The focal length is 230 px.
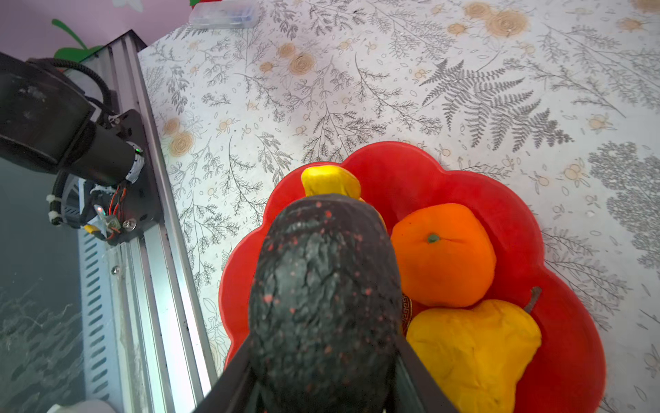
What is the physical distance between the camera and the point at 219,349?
228 mm

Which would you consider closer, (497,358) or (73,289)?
(497,358)

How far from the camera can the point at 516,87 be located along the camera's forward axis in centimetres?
25.8

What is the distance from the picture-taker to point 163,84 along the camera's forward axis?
15.20 inches

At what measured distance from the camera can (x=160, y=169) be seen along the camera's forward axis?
321 millimetres

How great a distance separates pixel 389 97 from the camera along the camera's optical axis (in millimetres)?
287

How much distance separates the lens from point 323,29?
353 millimetres

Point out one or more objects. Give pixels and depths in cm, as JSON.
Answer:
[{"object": "dark avocado", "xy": [321, 293], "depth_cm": 5.9}]

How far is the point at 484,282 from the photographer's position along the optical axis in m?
0.15

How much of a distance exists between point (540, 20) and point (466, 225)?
0.30 meters

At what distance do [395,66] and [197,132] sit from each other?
0.941 feet

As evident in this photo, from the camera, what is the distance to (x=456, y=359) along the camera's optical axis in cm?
13.1

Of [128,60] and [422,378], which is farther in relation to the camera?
[128,60]

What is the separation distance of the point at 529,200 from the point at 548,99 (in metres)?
0.11

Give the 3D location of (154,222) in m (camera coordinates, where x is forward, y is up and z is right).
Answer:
(0.289, -0.026, -0.214)

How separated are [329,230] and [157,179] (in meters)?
0.34

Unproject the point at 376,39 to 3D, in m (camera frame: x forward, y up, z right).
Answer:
(0.324, 0.209, 0.071)
